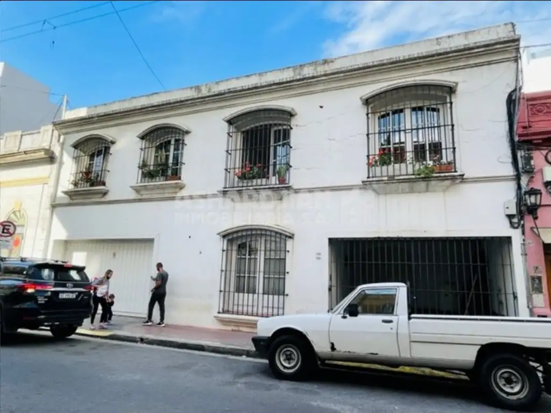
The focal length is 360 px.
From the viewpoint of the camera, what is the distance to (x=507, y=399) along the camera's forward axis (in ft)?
14.8

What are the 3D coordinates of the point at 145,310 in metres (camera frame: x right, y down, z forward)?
(-4.07, 3.25, 11.31)

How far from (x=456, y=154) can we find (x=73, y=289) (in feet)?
29.4

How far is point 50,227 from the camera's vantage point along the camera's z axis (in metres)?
13.0

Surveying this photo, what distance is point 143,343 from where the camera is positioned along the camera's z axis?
8297mm

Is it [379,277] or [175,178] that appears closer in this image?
[379,277]

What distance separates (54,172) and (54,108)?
8.86ft

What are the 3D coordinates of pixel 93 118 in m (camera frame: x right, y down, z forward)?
(-6.49, -3.16, 12.97)

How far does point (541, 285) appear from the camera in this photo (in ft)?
23.9

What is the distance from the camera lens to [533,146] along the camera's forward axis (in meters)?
7.71

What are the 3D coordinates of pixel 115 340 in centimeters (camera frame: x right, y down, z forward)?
(-378, 316, 857)

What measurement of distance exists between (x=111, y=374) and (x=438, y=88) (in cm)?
903

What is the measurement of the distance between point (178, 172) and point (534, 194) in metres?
9.29

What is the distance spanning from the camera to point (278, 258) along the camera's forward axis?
9.80 meters

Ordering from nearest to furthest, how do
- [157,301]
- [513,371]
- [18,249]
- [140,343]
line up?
[513,371] < [140,343] < [157,301] < [18,249]

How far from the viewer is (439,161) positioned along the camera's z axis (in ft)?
28.1

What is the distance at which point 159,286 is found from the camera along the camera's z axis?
394 inches

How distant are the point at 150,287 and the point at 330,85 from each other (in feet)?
26.1

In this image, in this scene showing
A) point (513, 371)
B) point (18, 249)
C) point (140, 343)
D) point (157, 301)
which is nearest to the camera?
point (513, 371)

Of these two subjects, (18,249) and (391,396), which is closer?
(391,396)

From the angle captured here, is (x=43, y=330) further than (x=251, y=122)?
No

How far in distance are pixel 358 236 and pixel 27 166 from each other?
12569mm

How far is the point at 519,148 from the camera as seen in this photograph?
782cm
